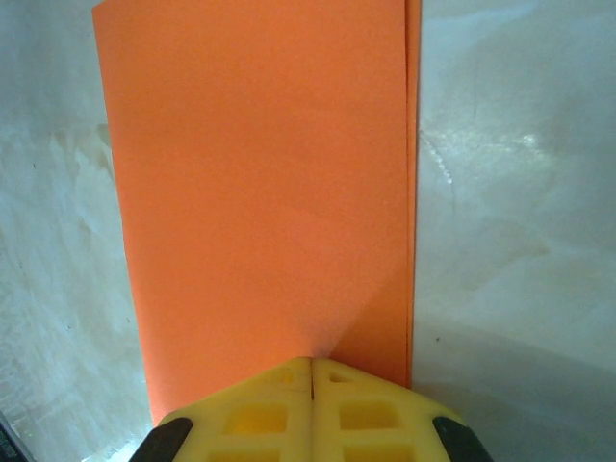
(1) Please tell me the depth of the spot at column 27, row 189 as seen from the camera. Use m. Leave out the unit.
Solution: 0.186
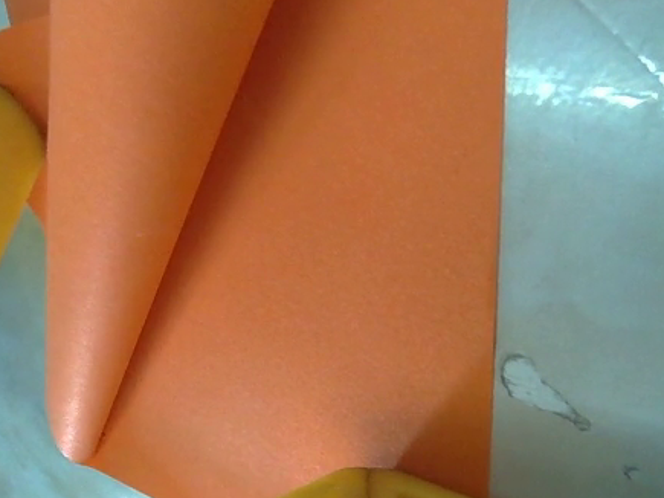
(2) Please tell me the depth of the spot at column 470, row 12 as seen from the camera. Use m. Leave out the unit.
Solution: 0.065
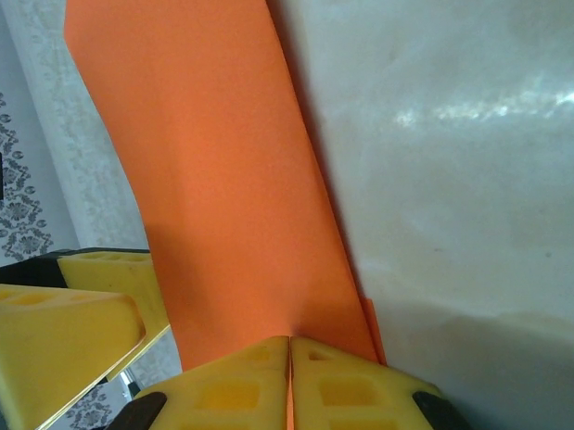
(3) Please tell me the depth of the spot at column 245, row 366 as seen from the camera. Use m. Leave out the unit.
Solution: 0.073
